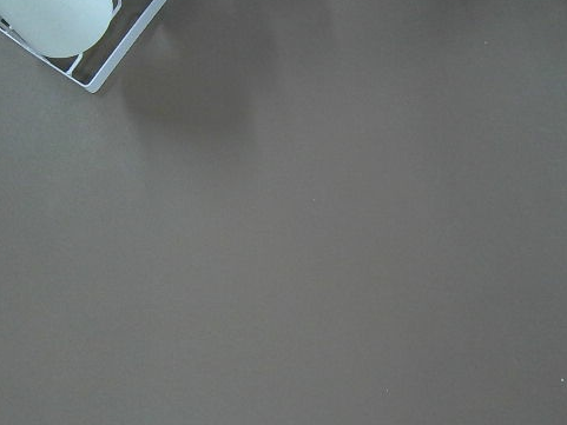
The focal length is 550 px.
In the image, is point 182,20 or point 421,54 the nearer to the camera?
point 421,54

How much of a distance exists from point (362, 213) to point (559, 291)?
0.538 feet

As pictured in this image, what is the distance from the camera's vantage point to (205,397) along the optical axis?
43.6cm

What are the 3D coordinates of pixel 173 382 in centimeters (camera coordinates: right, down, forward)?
(-8.7, 13.5, 44.2)

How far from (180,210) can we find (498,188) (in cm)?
26.3

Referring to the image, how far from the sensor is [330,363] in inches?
16.83

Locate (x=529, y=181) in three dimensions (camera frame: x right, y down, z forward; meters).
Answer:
(0.199, -0.025, 0.433)

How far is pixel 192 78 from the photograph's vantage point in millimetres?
493

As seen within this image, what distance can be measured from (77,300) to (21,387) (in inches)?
3.21

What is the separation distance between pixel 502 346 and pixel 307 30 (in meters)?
0.313

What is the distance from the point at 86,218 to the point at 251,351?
18.3 centimetres

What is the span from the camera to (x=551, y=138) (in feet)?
1.435

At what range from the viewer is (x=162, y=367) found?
0.446 meters

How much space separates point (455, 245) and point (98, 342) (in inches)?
11.81

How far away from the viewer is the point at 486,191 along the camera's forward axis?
0.436m

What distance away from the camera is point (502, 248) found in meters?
0.426

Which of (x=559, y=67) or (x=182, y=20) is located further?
(x=182, y=20)

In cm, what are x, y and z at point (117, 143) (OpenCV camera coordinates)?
(-14.5, -6.1, 49.0)

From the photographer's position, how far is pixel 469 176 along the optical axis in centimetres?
44.1

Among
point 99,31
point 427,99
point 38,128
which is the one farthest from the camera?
point 38,128

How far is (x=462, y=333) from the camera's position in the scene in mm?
418

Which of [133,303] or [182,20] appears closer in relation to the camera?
[133,303]

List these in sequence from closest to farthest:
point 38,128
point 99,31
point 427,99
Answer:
point 99,31
point 427,99
point 38,128
